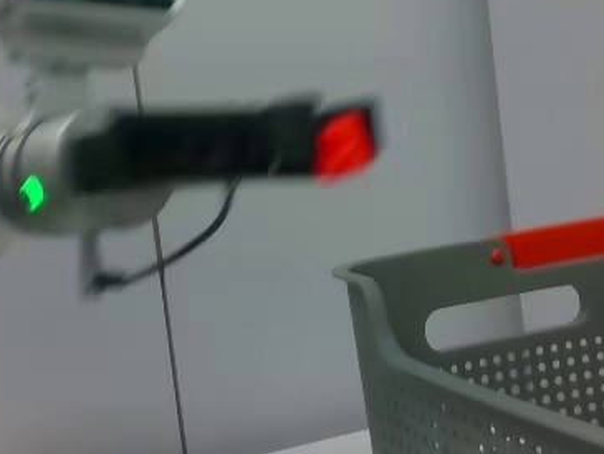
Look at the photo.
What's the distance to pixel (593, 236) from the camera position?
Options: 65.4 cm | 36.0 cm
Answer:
65.4 cm
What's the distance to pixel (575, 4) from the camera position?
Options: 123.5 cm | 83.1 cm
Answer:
83.1 cm
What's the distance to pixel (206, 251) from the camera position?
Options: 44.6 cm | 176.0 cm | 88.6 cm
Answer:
88.6 cm
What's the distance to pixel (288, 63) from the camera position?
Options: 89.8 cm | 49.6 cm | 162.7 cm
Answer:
89.8 cm
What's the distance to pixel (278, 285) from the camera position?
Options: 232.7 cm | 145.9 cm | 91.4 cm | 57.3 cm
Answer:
91.4 cm
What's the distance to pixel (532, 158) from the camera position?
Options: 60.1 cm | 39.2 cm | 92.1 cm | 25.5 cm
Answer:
92.1 cm
